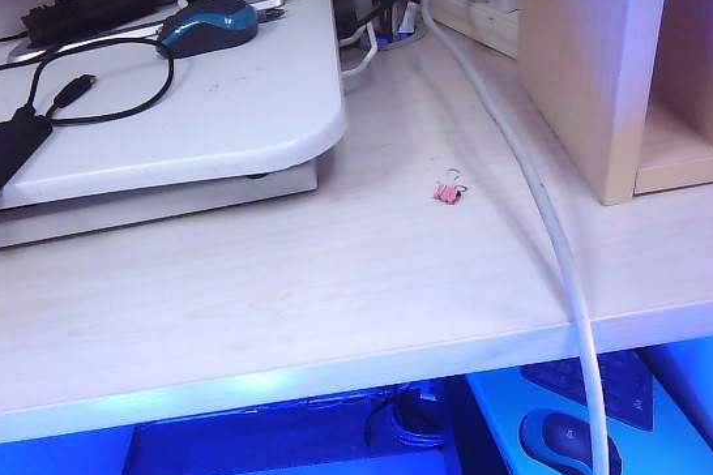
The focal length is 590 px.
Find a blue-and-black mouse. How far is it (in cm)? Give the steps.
Location: (217, 22)
Endpoints: (159, 35), (257, 13)
Size in pixels = √((257 - 159)² + (35 - 13)²) = 100 px
Physical size ≈ 9.0 cm
Depth = focal length × physical size / size in pixels = 590 × 9.0 / 100 = 53.1 cm
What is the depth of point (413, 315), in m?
0.311
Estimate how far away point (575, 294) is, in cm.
29.0
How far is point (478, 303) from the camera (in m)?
0.308
